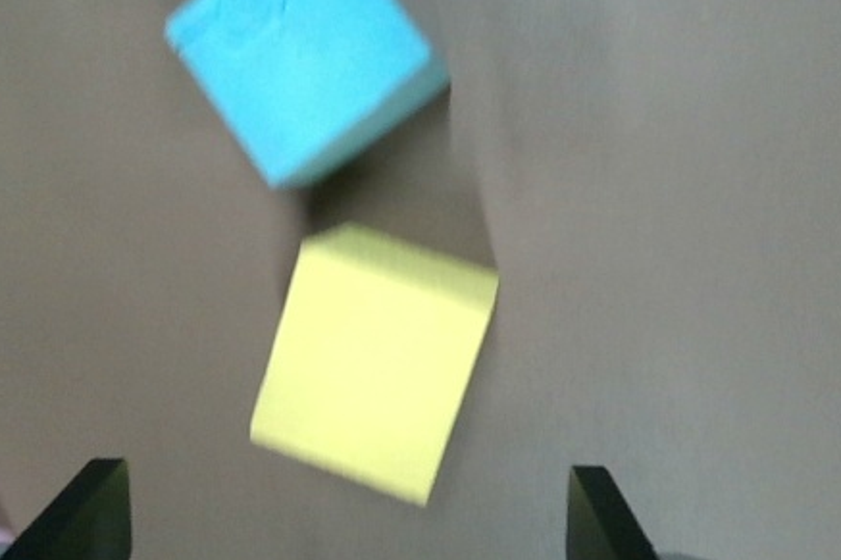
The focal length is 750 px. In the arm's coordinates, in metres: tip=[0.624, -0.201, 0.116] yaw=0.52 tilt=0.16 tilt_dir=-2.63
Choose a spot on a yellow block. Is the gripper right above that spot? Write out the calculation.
Yellow block: at (383, 320)
Spot straight below the gripper: (396, 409)
Error right in the picture ≈ -0.003 m
Error up in the picture ≈ 0.027 m
Picture right, in the arm's axes = (cos(yaw), sin(yaw)) = (cos(0.52), sin(0.52)) = (0.868, 0.497)
Picture up, in the arm's axes = (-sin(yaw), cos(yaw)) = (-0.497, 0.868)
Move = error right × picture right + error up × picture up = -0.003 × (0.868, 0.497) + 0.027 × (-0.497, 0.868) = (-0.016, 0.022) m
Goal = tip + move = (0.624, -0.201) + (-0.016, 0.022) = (0.608, -0.179) m
Distance to move = √((-0.016)² + 0.022²) = 0.027 m
Lined up (within 0.02 m)? 0.027 ≥ 0.02, so no
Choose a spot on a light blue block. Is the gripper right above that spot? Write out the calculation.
Light blue block: at (299, 41)
Spot straight below the gripper: (396, 409)
Error right in the picture ≈ -0.026 m
Error up in the picture ≈ 0.111 m
Picture right, in the arm's axes = (cos(yaw), sin(yaw)) = (cos(0.52), sin(0.52)) = (0.868, 0.497)
Picture up, in the arm's axes = (-sin(yaw), cos(yaw)) = (-0.497, 0.868)
Move = error right × picture right + error up × picture up = -0.026 × (0.868, 0.497) + 0.111 × (-0.497, 0.868) = (-0.078, 0.083) m
Goal = tip + move = (0.624, -0.201) + (-0.078, 0.083) = (0.546, -0.118) m
Distance to move = √((-0.078)² + 0.083²) = 0.114 m
Lined up (within 0.02 m)? 0.114 ≥ 0.02, so no
